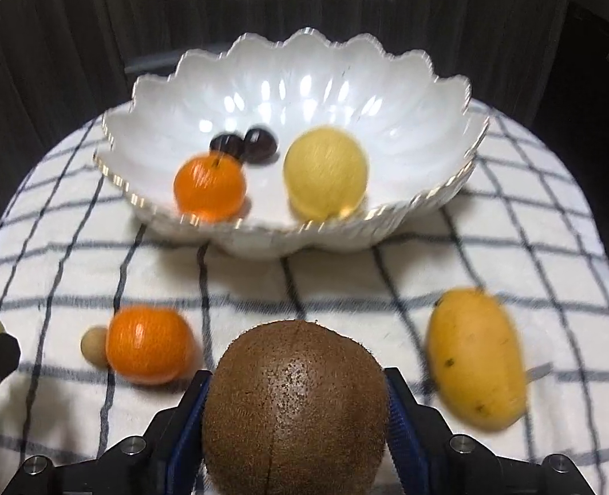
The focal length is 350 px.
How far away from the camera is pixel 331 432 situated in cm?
7.8

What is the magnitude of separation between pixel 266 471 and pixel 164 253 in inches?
7.31

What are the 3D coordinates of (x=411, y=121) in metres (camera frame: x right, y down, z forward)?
(0.093, -0.112, 0.288)

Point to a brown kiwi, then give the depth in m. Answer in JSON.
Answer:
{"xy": [296, 421], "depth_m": 0.078}

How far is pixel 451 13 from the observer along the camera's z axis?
57.3cm

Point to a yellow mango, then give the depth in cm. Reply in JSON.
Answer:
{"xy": [476, 358], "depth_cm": 14.4}

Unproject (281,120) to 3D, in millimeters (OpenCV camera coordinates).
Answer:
(-22, -124, 328)

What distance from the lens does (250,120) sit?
328 millimetres

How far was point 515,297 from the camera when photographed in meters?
0.200

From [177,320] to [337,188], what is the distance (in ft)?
0.372

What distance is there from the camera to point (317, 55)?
13.08 inches

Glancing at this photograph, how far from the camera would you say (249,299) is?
204 mm

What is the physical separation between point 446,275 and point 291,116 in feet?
0.700

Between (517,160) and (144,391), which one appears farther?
(517,160)

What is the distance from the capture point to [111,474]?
0.185 ft

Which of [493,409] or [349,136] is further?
[349,136]

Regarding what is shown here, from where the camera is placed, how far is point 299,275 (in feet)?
0.706

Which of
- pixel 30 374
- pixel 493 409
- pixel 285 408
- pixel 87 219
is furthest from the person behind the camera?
pixel 87 219

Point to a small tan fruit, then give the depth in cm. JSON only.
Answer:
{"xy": [94, 344], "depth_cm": 16.5}

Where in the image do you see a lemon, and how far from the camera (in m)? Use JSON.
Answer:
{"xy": [324, 172], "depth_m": 0.201}

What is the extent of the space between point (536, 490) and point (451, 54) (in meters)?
0.810

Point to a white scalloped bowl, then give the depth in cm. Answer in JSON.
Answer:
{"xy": [348, 78], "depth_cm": 33.3}
